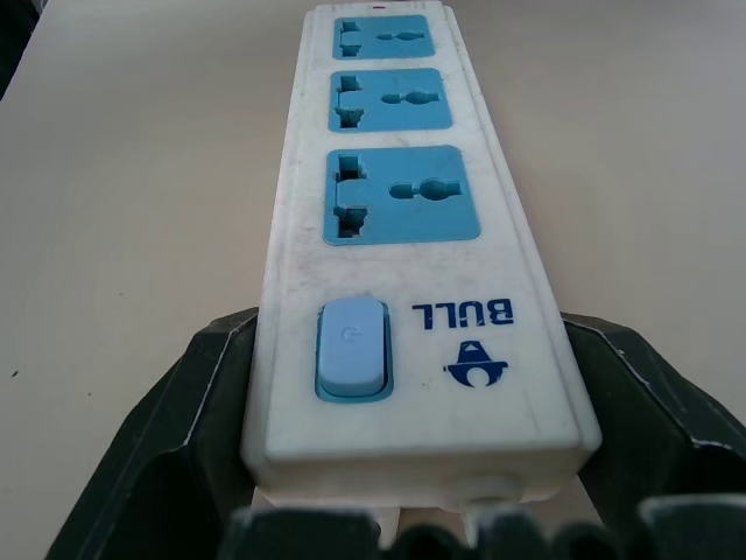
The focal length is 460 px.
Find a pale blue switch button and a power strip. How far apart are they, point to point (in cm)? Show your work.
Pale blue switch button: pixel (351, 364), depth: about 7.3 cm
Power strip: pixel (415, 376), depth: about 7.4 cm
Offset across the image: about 1.0 cm
Depth offset = 7.4 - 7.3 = 0.1 cm
Straight-line distance = sqrt(offset across the image^2 + depth offset^2) = sqrt(1.0^2 + 0.1^2) = 1.0 cm
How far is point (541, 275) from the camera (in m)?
0.085
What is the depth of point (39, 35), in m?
0.215
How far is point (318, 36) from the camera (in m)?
0.148
